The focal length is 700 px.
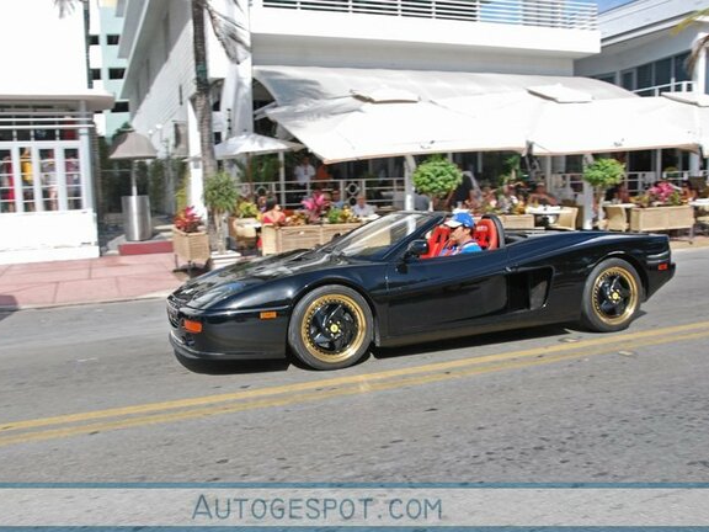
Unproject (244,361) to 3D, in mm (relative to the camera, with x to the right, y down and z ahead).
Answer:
(-948, 821, 6002)

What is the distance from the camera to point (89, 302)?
10107 millimetres

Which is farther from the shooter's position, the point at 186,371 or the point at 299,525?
the point at 186,371

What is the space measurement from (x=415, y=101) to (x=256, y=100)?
5960 mm

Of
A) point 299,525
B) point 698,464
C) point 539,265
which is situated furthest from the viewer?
point 539,265

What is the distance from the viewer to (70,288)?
1109 cm

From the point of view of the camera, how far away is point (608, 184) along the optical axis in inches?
575

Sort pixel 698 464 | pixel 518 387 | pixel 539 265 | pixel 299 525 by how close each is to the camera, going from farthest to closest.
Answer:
pixel 539 265, pixel 518 387, pixel 698 464, pixel 299 525

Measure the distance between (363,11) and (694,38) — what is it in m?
10.4

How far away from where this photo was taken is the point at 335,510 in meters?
3.29

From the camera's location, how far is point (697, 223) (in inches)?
650

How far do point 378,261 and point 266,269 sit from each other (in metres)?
0.97

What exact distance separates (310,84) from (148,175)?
1133 cm

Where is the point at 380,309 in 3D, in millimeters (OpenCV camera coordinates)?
(213, 352, 5638)

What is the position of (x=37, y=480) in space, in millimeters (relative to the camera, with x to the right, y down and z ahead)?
(-1681, 1139, 3679)

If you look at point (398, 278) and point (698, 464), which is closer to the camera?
point (698, 464)

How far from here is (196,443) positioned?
4.14 meters

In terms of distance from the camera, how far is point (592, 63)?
25327mm

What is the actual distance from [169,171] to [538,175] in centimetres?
1257

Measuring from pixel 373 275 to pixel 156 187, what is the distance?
22206 mm

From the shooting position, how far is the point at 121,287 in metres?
11.1

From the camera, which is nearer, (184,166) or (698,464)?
(698,464)

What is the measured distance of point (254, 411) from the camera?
4.67m
